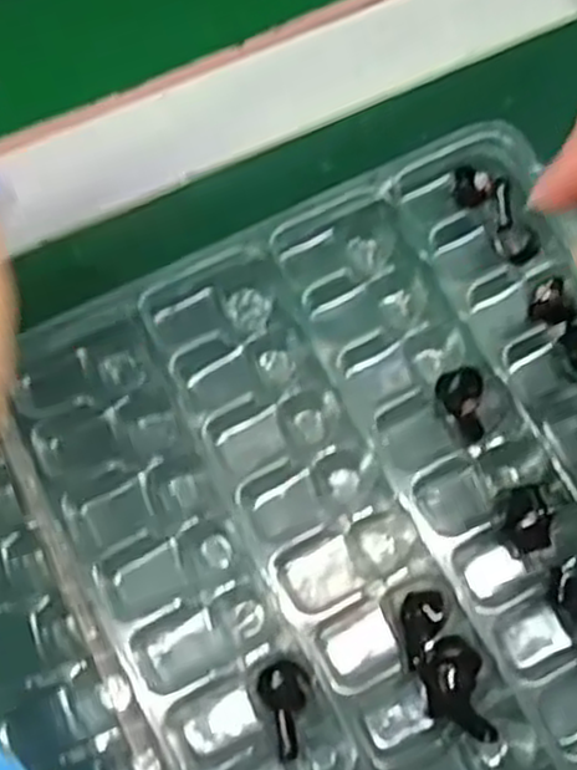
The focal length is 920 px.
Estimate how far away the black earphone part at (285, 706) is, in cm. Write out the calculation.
Endpoints: (264, 666), (297, 757)
Physical size ≈ 3.0 cm
Apparent size = √((297 - 264)² + (757 - 666)²) = 97 px
Depth = focal length × physical size / apparent size = 920 × 3.0 / 97 = 28.5 cm
